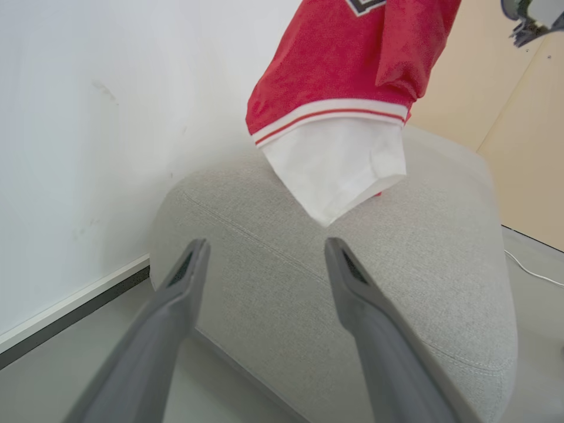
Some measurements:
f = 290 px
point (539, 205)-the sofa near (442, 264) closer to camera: sofa near (442, 264)
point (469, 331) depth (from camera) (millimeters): 339
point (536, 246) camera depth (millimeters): 1565
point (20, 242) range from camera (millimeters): 387
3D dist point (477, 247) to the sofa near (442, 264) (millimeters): 103
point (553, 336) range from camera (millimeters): 1019
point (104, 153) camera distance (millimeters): 450
